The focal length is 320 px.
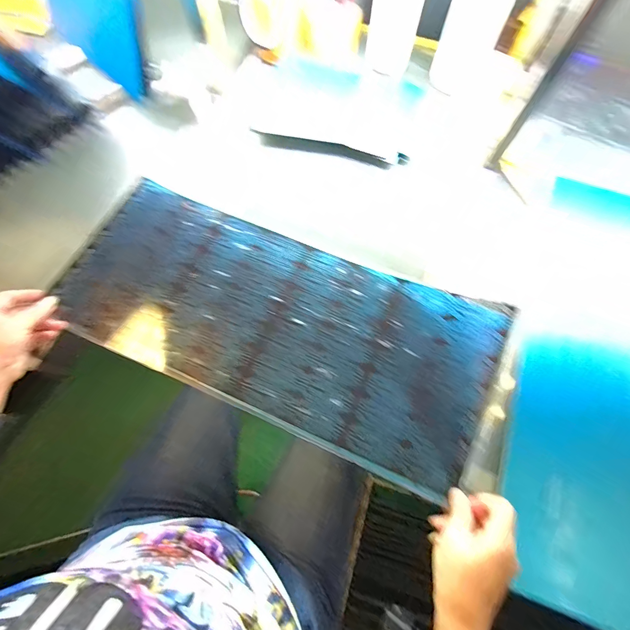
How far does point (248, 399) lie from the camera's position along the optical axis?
0.42 meters

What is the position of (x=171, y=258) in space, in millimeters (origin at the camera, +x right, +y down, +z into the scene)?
(-211, -83, 476)

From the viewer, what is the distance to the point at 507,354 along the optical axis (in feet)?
1.26

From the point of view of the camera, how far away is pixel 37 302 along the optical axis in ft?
1.37

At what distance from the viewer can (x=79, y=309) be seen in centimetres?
44.1

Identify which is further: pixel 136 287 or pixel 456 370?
pixel 136 287

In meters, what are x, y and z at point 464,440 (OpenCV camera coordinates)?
(0.176, 0.147, 0.380)

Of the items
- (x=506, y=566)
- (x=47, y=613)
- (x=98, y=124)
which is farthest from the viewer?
(x=98, y=124)

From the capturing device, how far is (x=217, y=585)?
31.3cm

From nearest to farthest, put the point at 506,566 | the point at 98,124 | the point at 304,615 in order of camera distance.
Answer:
the point at 506,566 → the point at 304,615 → the point at 98,124

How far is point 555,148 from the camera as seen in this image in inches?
23.46

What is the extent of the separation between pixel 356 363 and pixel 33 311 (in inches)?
16.48

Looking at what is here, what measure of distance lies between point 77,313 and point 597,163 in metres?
0.88

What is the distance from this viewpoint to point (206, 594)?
0.30m

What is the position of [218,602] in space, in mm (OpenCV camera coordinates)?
(-89, 265, 298)

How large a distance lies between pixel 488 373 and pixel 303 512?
32.2 centimetres

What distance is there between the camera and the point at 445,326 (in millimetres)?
429

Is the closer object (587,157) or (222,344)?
(222,344)

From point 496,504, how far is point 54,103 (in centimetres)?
95.5

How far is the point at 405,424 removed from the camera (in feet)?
1.32

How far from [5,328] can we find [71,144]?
1.167 ft

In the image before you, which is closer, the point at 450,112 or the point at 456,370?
the point at 456,370

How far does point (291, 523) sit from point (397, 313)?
338mm
